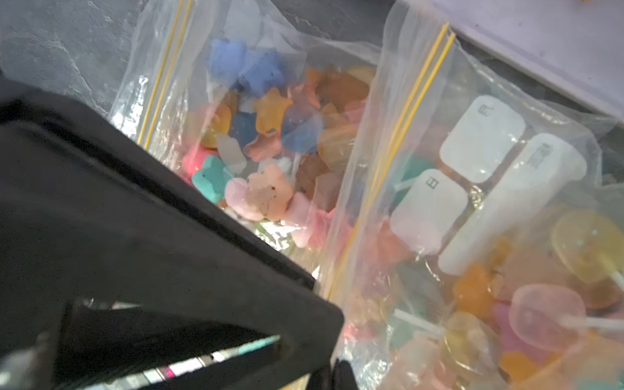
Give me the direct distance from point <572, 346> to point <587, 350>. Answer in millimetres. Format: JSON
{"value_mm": 4}
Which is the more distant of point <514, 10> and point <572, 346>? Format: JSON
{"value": "point <514, 10>"}
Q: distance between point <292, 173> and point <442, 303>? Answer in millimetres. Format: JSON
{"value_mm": 78}
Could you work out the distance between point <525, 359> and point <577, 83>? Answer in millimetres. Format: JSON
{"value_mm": 98}
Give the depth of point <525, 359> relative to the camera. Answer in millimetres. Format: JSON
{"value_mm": 107}
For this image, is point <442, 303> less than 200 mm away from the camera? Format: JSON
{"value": true}
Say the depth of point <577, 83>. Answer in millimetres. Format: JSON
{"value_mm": 124}
